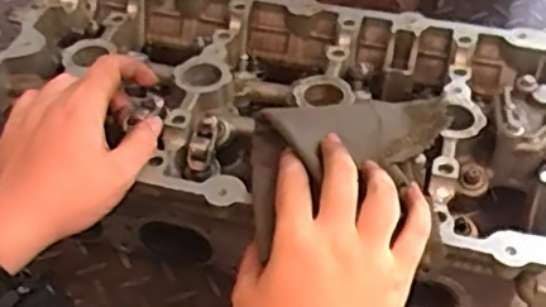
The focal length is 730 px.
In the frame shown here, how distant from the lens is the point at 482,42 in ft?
1.886

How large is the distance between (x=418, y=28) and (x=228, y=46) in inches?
5.94

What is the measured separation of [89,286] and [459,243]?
0.286 meters

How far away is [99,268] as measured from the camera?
0.564 m

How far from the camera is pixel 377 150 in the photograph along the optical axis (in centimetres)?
46.8

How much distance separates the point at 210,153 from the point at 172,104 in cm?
4.8

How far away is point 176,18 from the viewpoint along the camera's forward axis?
2.050ft

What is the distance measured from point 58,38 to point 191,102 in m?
0.143

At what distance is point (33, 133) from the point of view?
1.433 feet

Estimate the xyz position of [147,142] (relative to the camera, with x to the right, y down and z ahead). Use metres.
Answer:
(-0.080, -0.007, 0.463)

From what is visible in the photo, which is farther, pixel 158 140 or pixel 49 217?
pixel 158 140

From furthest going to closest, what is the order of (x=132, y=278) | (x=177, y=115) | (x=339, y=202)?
1. (x=132, y=278)
2. (x=177, y=115)
3. (x=339, y=202)

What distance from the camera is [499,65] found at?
57.5 cm

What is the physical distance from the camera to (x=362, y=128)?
1.580ft

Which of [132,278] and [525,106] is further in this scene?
[132,278]

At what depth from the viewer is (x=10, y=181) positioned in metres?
0.426

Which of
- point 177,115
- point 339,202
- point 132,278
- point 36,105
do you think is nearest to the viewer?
point 339,202

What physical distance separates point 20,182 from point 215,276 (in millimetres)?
182

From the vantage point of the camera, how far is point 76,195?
424 mm

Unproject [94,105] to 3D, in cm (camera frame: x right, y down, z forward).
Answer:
(-10.8, -2.9, 43.9)

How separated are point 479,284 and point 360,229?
0.441 feet

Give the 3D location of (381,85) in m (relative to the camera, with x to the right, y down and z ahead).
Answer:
(0.084, -0.053, 0.571)

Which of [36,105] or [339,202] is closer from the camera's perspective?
[339,202]
